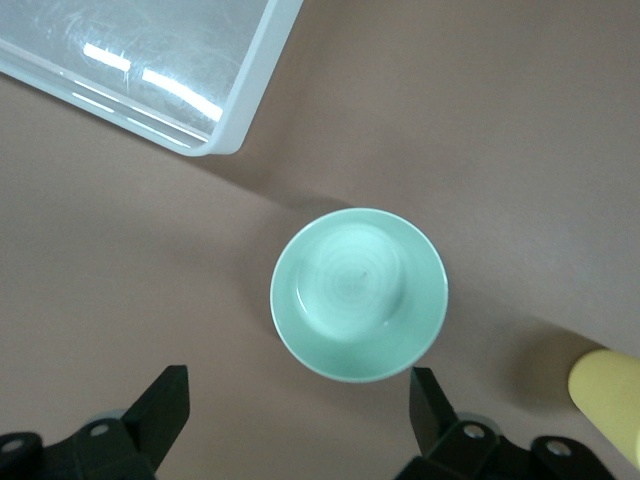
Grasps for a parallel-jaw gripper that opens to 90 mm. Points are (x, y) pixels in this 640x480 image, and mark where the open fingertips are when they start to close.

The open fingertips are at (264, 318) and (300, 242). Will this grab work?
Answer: No

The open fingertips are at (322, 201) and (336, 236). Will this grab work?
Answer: Yes

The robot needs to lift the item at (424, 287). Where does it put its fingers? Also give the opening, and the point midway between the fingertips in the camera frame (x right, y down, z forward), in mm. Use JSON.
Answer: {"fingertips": [[401, 265], [440, 246]], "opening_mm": 32, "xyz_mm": [73, 9, 288]}

